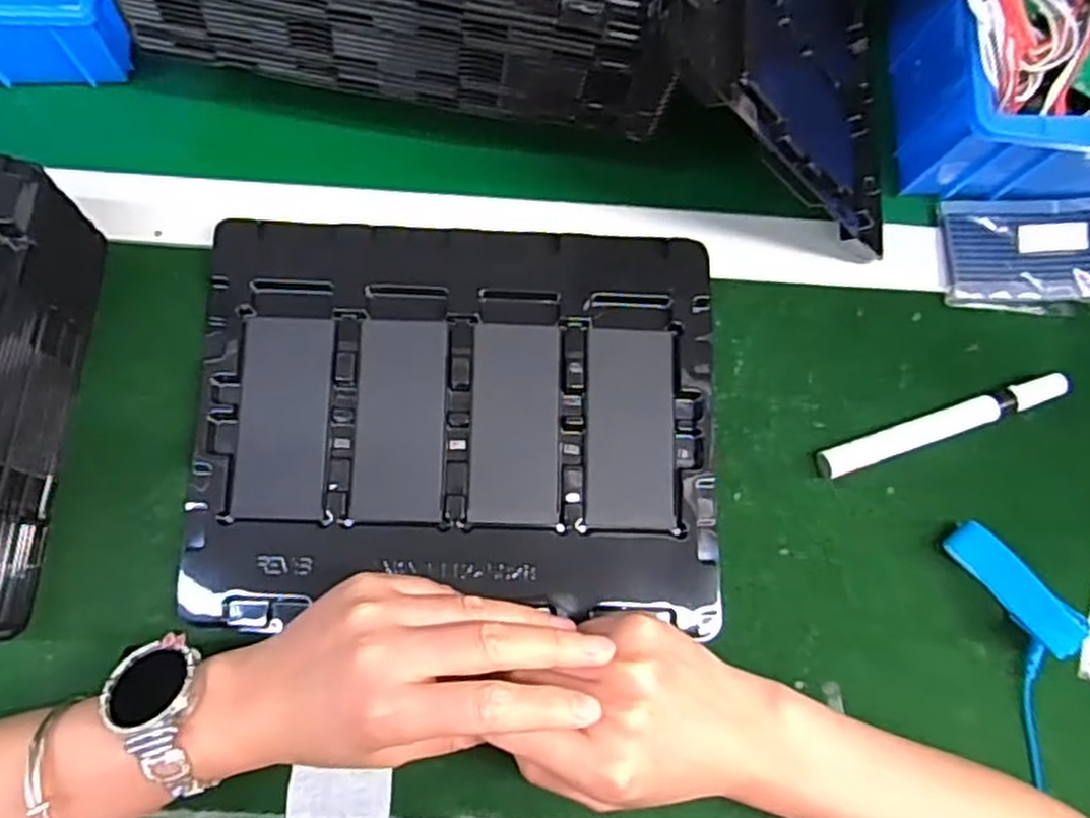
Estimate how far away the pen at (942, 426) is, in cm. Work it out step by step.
Opposite edges: (817, 469), (1069, 380)
True span across the line of sight ≈ 14.6 cm
Span in the image = √((1069 − 817)² + (469 − 380)²) = 267 px
Focal length ≈ 750 px
Distance from the camera = focal length × true span ÷ span in the image = 750 × 14.6 ÷ 267 = 41.0 cm
